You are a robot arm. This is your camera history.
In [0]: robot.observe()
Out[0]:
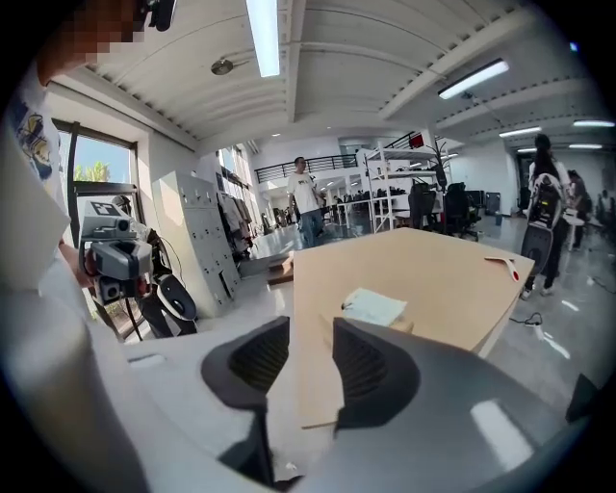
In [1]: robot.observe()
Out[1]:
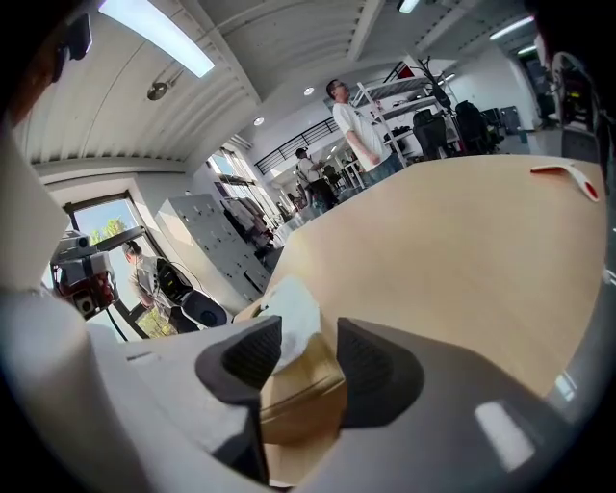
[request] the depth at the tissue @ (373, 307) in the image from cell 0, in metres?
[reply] 0.26
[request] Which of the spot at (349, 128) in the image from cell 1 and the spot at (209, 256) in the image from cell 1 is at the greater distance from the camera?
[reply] spot at (209, 256) in the image from cell 1
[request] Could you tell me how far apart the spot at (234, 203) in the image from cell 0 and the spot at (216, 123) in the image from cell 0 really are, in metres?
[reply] 1.63
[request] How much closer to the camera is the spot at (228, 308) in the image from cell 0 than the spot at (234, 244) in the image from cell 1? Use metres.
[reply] 0.33
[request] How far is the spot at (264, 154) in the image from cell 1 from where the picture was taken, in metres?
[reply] 5.01
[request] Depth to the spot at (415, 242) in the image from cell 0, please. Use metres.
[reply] 0.79
